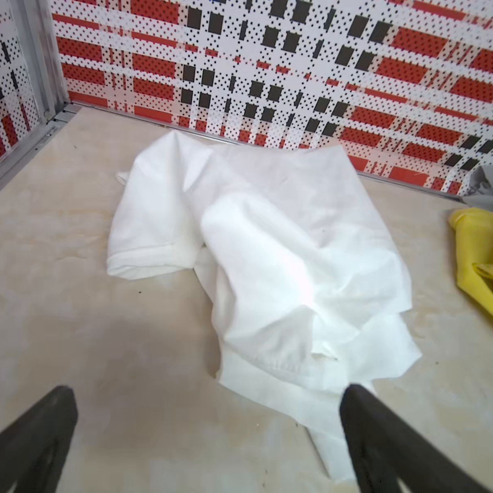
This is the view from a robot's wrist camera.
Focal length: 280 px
The depth at the cloth at [269, 220] is 0.22 m.
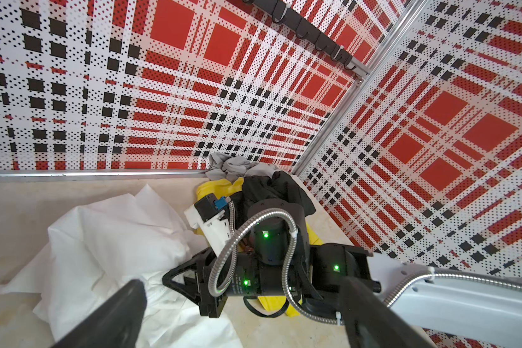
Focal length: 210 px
The depth at the ribbed metal hose at [472, 278] is 0.23 m.
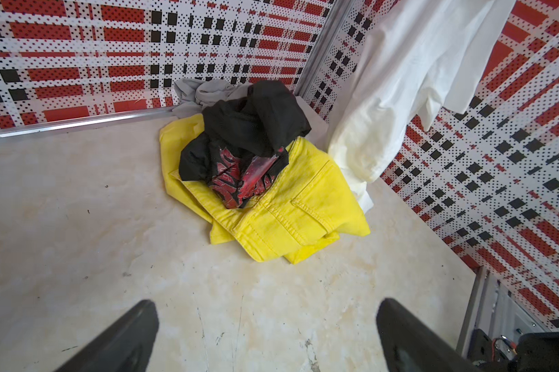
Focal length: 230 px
The depth at the yellow garment at [290, 221] is 0.39 m.
